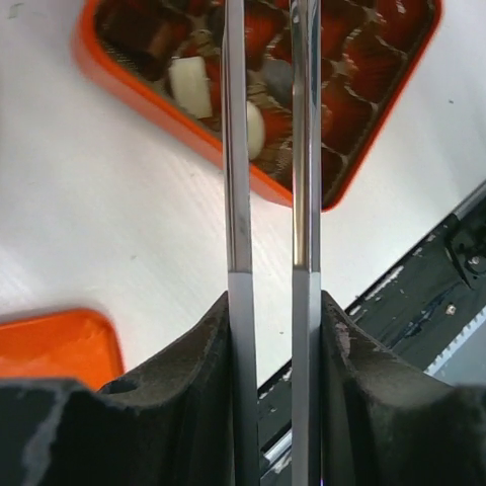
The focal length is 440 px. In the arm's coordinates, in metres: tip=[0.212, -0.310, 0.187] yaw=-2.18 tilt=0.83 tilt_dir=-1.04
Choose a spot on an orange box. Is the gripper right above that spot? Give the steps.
Orange box: at (366, 41)
Spot straight below the gripper: (173, 236)
Error right in the picture ≈ 0.131 m
Error up in the picture ≈ 0.136 m
Picture right, in the arm's axes = (cos(yaw), sin(yaw)) = (cos(-2.18), sin(-2.18)) = (-0.572, -0.820)
Picture up, in the arm's axes = (-sin(yaw), cos(yaw)) = (0.820, -0.572)
Move = error right × picture right + error up × picture up = 0.131 × (-0.572, -0.820) + 0.136 × (0.820, -0.572) = (0.037, -0.185) m
Target = tip + move = (0.212, -0.310) + (0.037, -0.185) = (0.249, -0.495) m
Length of the move = √(0.037² + (-0.185)²) = 0.189 m
Lined up (within 0.02 m)? 0.189 ≥ 0.02, so no
